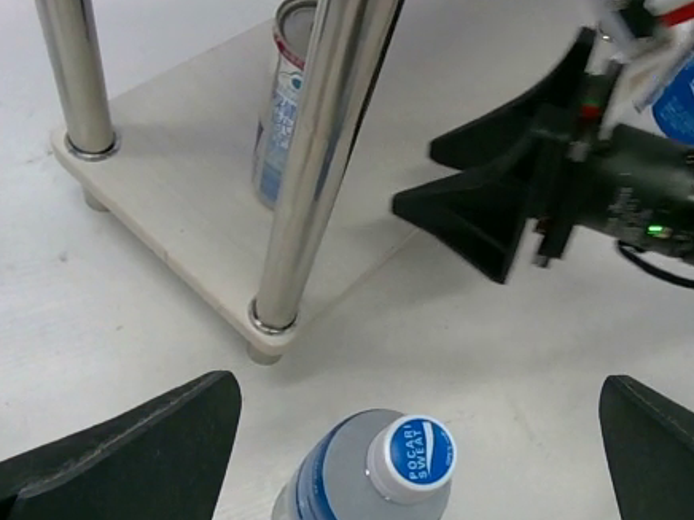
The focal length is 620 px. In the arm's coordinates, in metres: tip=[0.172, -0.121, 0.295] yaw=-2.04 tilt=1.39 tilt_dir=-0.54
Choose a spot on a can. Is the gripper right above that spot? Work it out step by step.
Can: pixel (295, 16)
Where the gripper would land: (327, 490)
Offset right in the image ≈ -0.043 m
Offset up in the image ≈ 0.216 m
Image right, in the arm's axes = (cos(yaw), sin(yaw)) = (cos(-2.04), sin(-2.04)) = (-0.452, -0.892)
Image up, in the arm's axes = (-sin(yaw), cos(yaw)) = (0.892, -0.452)
Move = offset right × image right + offset up × image up = -0.043 × (-0.452, -0.892) + 0.216 × (0.892, -0.452) = (0.212, -0.059) m
Goal = tip + move = (0.172, -0.121) + (0.212, -0.059) = (0.384, -0.180) m
Distance to move = √(0.212² + (-0.059)²) = 0.220 m
Lined up (within 0.02 m)? 0.220 ≥ 0.02, so no
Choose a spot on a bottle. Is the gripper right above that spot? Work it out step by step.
Bottle: pixel (365, 495)
Where the gripper would land: (327, 490)
Offset right in the image ≈ 0.013 m
Offset up in the image ≈ -0.004 m
Image right, in the arm's axes = (cos(yaw), sin(yaw)) = (cos(-2.04), sin(-2.04)) = (-0.452, -0.892)
Image up, in the arm's axes = (-sin(yaw), cos(yaw)) = (0.892, -0.452)
Move = offset right × image right + offset up × image up = 0.013 × (-0.452, -0.892) + (-0.004) × (0.892, -0.452) = (-0.009, -0.010) m
Goal = tip + move = (0.172, -0.121) + (-0.009, -0.010) = (0.163, -0.131) m
Distance to move = √((-0.009)² + (-0.010)²) = 0.013 m
Lined up (within 0.02 m)? 0.013 < 0.02, so yes
